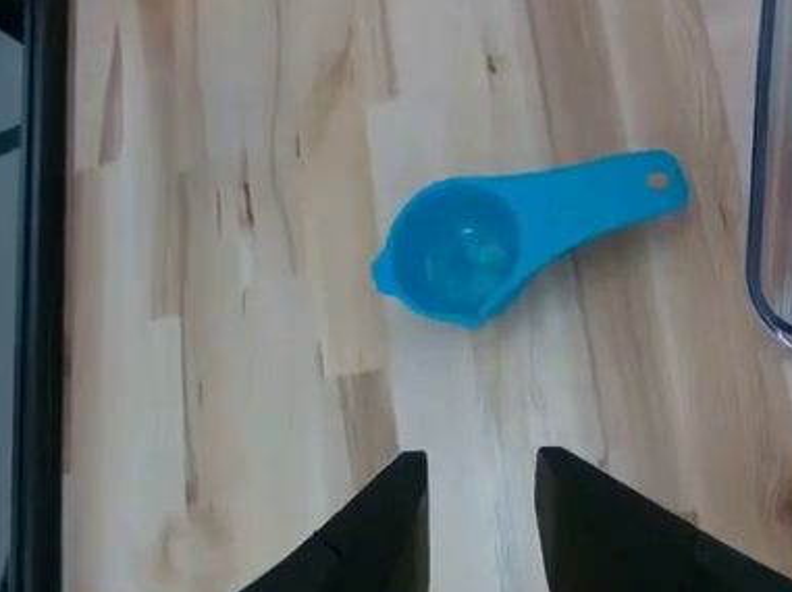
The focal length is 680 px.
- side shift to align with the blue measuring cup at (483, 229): right 20 millimeters
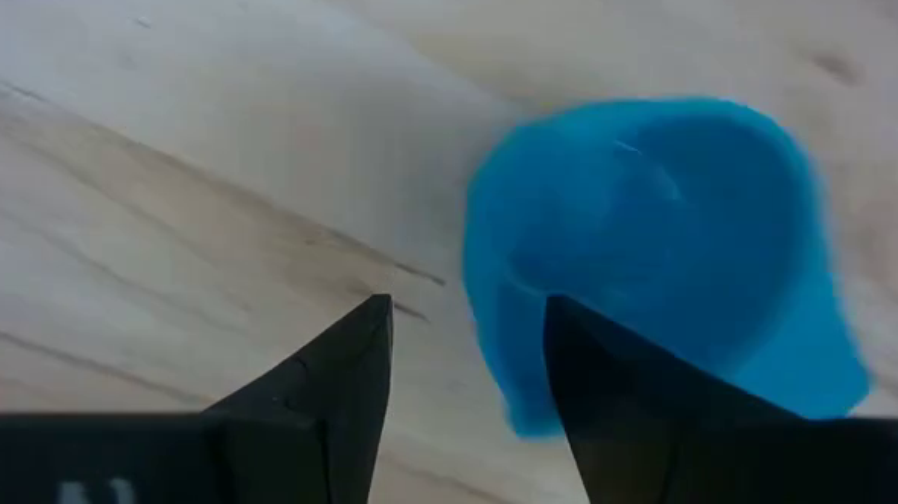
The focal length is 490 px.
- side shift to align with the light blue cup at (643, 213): right 43 millimeters
